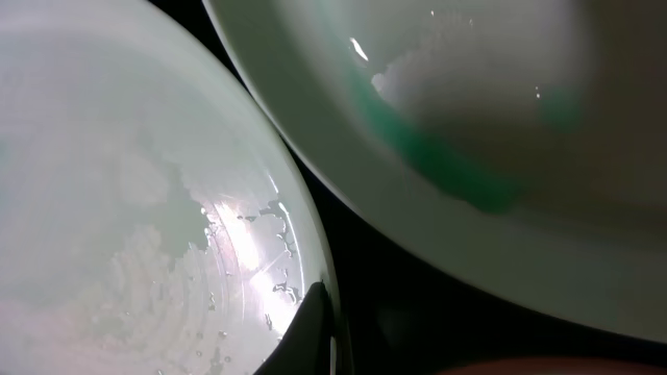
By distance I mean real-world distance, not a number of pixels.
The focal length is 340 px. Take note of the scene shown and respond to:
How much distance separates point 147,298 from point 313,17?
10.7 cm

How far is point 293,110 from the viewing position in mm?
78

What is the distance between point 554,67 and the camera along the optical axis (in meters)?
0.071

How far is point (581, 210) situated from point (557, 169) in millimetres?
12

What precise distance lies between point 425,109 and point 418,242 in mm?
32

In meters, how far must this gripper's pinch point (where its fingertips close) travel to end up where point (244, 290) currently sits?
0.030

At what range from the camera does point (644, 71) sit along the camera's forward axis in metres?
0.069

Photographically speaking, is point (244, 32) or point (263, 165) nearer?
point (244, 32)

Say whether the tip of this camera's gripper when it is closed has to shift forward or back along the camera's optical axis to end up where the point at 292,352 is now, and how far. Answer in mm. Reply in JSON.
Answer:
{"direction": "back", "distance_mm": 36}

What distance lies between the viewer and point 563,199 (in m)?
0.080

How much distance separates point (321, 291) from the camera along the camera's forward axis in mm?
85

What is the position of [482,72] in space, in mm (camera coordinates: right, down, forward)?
(34, -25, 75)

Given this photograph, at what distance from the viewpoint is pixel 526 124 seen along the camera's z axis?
2.95 inches

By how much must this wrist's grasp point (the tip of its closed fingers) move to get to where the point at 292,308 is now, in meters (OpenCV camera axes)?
(-0.011, 0.002, 0.007)

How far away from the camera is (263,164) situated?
91 millimetres

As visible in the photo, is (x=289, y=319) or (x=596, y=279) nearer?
(x=596, y=279)

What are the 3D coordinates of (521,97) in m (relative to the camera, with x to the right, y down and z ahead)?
(0.042, -0.019, 0.074)

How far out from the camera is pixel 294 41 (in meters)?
0.075

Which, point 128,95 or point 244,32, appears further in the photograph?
point 128,95

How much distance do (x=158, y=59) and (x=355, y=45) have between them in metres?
0.054

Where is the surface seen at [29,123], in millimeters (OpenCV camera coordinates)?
(-94, -20, 105)

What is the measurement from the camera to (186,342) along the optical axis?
117mm

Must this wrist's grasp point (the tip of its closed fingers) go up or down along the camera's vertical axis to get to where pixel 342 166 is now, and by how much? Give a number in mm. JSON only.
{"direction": "up", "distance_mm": 40}

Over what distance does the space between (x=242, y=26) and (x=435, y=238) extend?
6.5cm

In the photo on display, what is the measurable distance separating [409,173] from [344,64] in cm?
3.1
